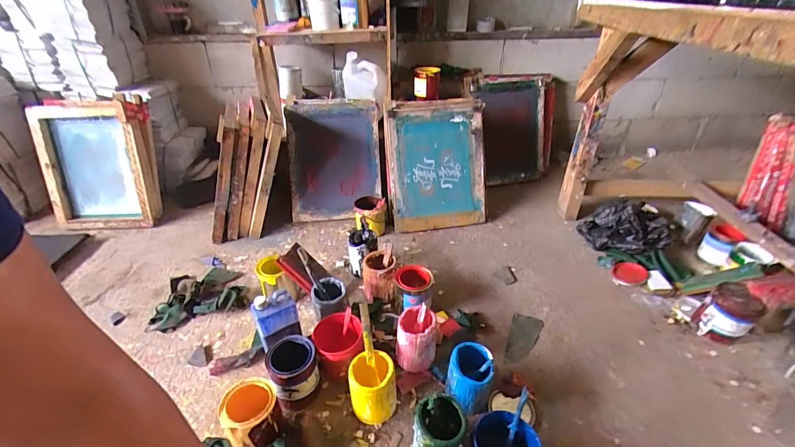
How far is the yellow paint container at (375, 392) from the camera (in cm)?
84.6
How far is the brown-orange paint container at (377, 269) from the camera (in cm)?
116.2
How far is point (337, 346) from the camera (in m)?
0.885
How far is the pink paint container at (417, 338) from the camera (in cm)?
95.9
